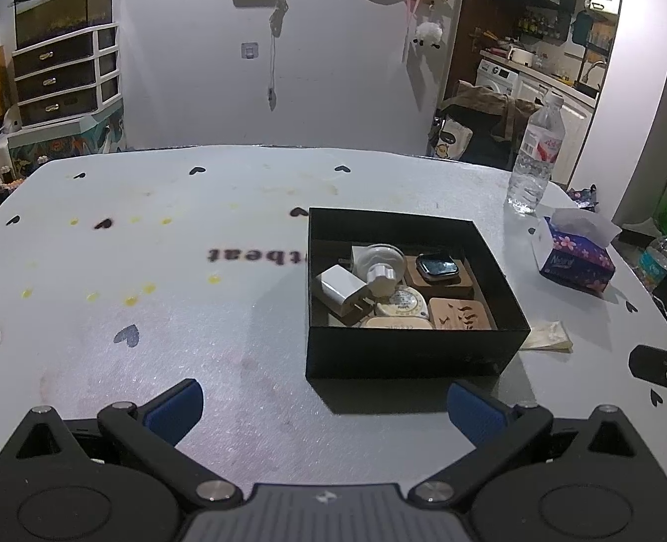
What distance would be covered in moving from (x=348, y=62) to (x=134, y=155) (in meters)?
0.79

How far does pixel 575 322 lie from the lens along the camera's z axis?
40.6 cm

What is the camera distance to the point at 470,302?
1.251 ft

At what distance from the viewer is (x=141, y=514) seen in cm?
4.6

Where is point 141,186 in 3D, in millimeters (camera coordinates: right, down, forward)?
(-318, -146, 552)

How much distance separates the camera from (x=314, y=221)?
0.41 metres

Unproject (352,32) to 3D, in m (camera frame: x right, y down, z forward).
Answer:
(0.067, -0.787, 1.036)

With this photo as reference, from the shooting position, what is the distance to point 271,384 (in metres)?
0.31

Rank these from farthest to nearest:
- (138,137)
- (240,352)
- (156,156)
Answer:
(138,137) → (156,156) → (240,352)

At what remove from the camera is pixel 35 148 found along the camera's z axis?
0.84 metres

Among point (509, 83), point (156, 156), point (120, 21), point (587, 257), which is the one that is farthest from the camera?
point (509, 83)

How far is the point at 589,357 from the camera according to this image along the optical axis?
36.2 cm

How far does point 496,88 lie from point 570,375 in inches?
114.93

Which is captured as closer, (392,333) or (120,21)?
(392,333)

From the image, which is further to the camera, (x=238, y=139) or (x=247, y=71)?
(x=238, y=139)

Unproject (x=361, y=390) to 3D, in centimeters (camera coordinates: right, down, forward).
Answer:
(2.5, 10.4, 31.3)

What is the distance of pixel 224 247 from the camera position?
44.8 cm

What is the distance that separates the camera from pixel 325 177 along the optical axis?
0.62m

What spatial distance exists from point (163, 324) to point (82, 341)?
3.65 inches

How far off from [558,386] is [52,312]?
56.6 centimetres

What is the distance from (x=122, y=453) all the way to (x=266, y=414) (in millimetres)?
227

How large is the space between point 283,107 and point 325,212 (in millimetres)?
950

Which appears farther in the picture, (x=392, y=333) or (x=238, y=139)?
(x=238, y=139)
